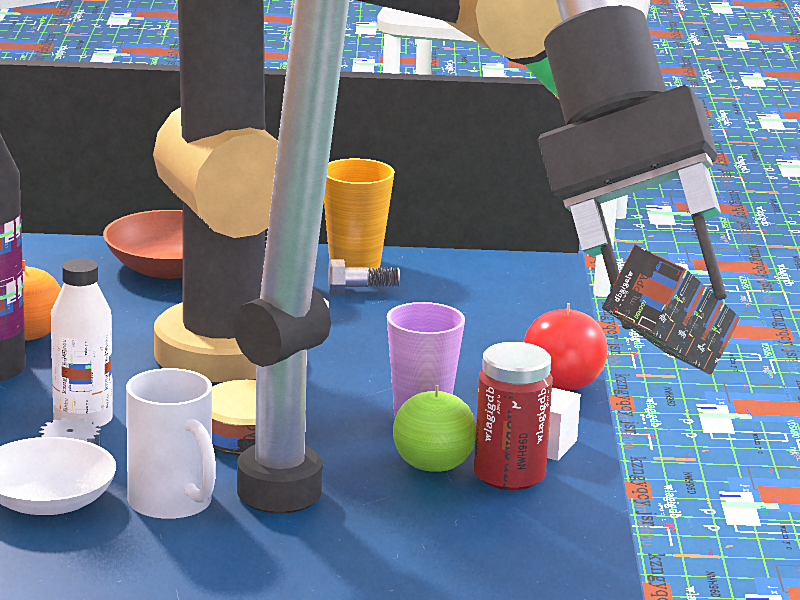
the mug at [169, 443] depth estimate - 182 cm
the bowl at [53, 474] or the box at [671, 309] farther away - The bowl
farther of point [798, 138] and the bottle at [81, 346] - Point [798, 138]
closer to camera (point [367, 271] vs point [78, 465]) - Point [78, 465]
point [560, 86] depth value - 160 cm
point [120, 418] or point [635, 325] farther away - Point [120, 418]
